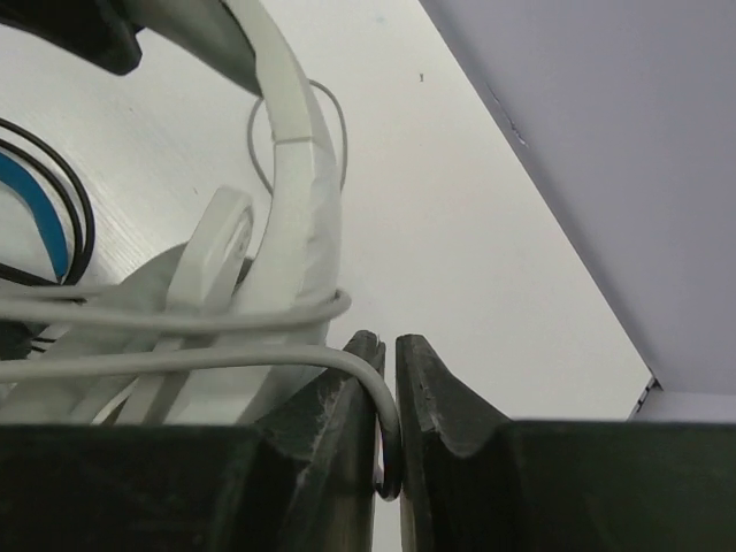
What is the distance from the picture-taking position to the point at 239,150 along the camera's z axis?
50.8cm

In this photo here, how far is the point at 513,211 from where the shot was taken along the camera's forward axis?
0.668 metres

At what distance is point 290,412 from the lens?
0.270 ft

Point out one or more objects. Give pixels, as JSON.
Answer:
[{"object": "pale cable", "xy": [201, 362]}]

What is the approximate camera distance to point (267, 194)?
51.5cm

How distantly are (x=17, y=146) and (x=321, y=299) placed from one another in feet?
1.389

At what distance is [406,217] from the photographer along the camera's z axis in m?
0.588

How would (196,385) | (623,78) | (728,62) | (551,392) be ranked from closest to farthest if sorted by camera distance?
(196,385) < (728,62) < (623,78) < (551,392)

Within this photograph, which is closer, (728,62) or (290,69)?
(290,69)

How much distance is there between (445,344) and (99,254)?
370 mm

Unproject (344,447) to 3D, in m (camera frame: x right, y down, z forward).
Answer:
(-0.003, 0.025, 0.073)

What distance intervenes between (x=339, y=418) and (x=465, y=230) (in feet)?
1.859

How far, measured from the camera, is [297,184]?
118 millimetres

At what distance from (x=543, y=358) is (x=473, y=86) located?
380 millimetres

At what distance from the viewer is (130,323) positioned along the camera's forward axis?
0.363 feet

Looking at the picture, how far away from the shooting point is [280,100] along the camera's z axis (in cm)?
12.1

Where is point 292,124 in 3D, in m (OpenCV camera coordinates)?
(-0.018, -0.036, 0.120)

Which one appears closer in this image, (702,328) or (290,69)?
(290,69)
